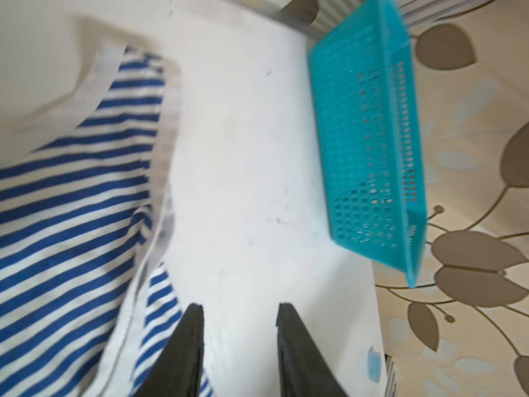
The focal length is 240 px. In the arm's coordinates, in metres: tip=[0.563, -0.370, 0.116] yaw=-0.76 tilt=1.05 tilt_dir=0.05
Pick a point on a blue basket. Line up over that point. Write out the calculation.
Blue basket: pixel (361, 67)
Spot straight below the gripper: (135, 286)
Offset right in the picture ~ 0.211 m
Offset up in the picture ~ 0.210 m
Picture right, in the arm's axes = (cos(yaw), sin(yaw)) = (cos(-0.76), sin(-0.76)) = (0.725, -0.689)
Picture up, in the arm's axes = (-sin(yaw), cos(yaw)) = (0.689, 0.725)
Move = offset right * picture right + offset up * picture up = 0.211 * (0.725, -0.689) + 0.210 * (0.689, 0.725) = (0.298, 0.007) m
Target = tip + move = (0.563, -0.370) + (0.298, 0.007) = (0.861, -0.363) m
Distance to move = sqrt(0.298**2 + 0.007**2) = 0.298 m
Already lined up (within 0.02 m)? 0.298 >= 0.02, so no
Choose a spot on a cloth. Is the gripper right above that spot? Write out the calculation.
Cloth: pixel (29, 217)
Spot straight below the gripper: (135, 286)
Offset right in the picture ~ -0.056 m
Offset up in the picture ~ 0.037 m
Picture right, in the arm's axes = (cos(yaw), sin(yaw)) = (cos(-0.76), sin(-0.76)) = (0.725, -0.689)
Picture up, in the arm's axes = (-sin(yaw), cos(yaw)) = (0.689, 0.725)
Move = offset right * picture right + offset up * picture up = -0.056 * (0.725, -0.689) + 0.037 * (0.689, 0.725) = (-0.015, 0.065) m
Target = tip + move = (0.563, -0.370) + (-0.015, 0.065) = (0.548, -0.305) m
Distance to move = sqrt((-0.015)**2 + 0.065**2) = 0.067 m
Lined up (within 0.02 m)? 0.067 >= 0.02, so no
